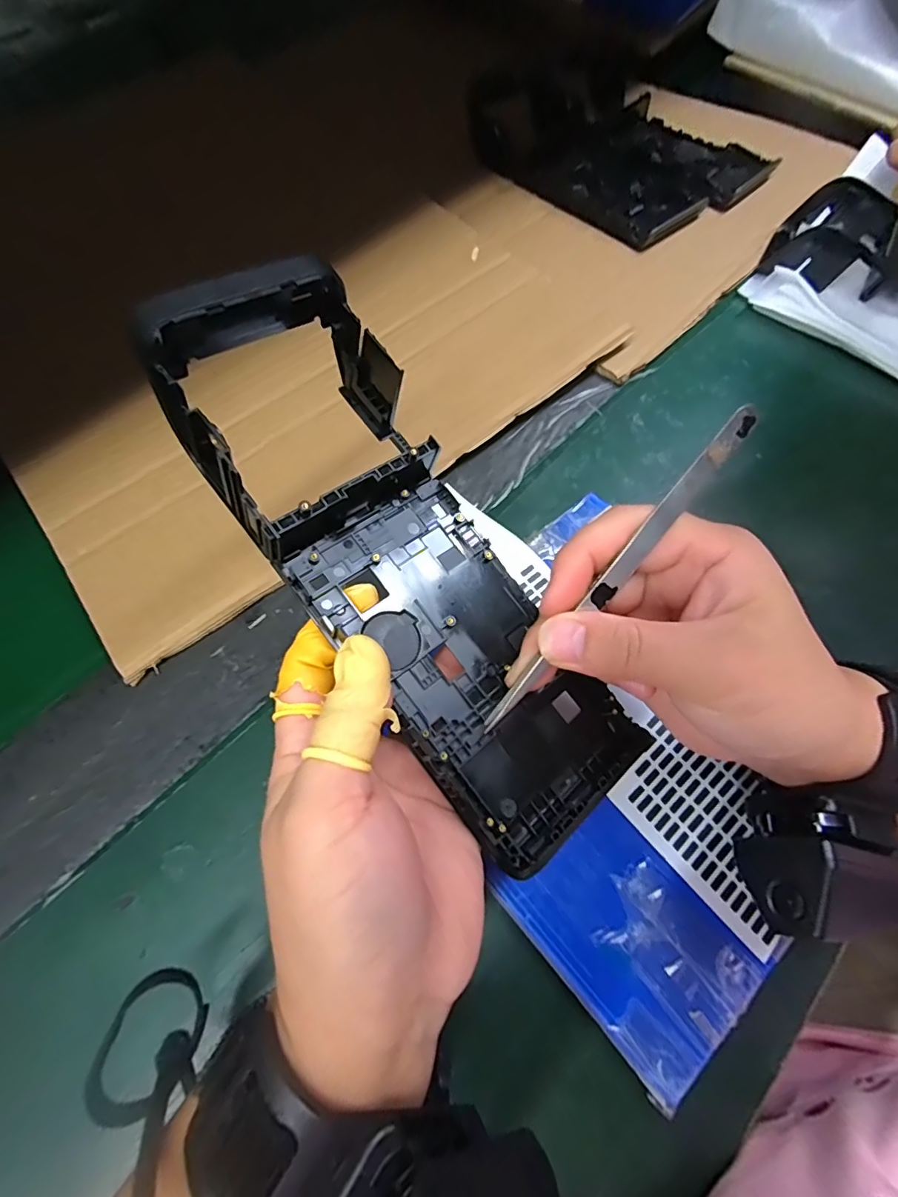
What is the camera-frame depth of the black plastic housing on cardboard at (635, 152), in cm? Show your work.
Edges: (479, 76), (725, 212)
Physical size parallel to the image plane ~ 24.2 cm
Apparent size = sqrt((725 - 479)**2 + (212 - 76)**2) = 281 px
Focal length ~ 500 px
Depth = focal length * physical size / apparent size = 500 * 24.2 / 281 = 43.1 cm
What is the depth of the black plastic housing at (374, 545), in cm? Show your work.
Edges: (206, 280), (573, 827)
Physical size parallel to the image plane ~ 24.2 cm
Apparent size = sqrt((573 - 206)**2 + (827 - 280)**2) = 659 px
Depth = focal length * physical size / apparent size = 500 * 24.2 / 659 = 18.4 cm
